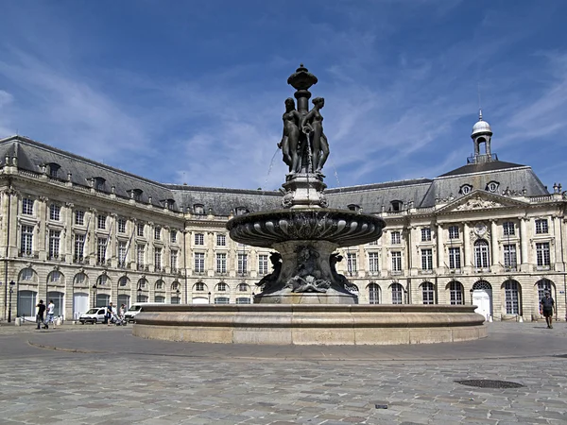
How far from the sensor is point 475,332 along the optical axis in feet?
50.6

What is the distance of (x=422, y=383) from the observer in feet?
25.9

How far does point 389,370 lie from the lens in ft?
30.0

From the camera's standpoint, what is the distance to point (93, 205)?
55625 millimetres

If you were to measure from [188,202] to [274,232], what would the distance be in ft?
185

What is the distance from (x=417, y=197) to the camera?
2763 inches

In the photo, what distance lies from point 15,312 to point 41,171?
39.7ft

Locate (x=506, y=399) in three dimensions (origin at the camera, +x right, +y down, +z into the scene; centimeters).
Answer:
(256, 215, 682)

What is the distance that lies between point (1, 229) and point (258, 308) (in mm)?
39498

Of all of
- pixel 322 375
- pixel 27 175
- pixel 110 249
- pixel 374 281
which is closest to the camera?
pixel 322 375

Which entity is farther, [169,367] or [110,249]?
[110,249]

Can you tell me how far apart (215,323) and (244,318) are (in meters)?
0.71

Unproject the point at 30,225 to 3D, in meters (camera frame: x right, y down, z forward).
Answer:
(-20.72, 1.05, 48.75)

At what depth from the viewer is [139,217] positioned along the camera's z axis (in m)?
62.1

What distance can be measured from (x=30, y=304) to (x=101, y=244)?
34.1ft

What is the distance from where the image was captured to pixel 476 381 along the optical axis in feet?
27.0

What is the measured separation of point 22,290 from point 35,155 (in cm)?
1202

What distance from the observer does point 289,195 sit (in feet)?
60.3

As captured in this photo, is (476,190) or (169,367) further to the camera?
(476,190)

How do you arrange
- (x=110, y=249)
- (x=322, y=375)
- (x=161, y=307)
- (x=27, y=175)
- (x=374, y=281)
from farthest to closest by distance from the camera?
(x=374, y=281) → (x=110, y=249) → (x=27, y=175) → (x=161, y=307) → (x=322, y=375)

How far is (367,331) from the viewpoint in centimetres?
1291

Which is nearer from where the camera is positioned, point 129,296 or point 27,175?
point 27,175

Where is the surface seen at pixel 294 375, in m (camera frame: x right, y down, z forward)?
(0.16, 2.36, 8.60)
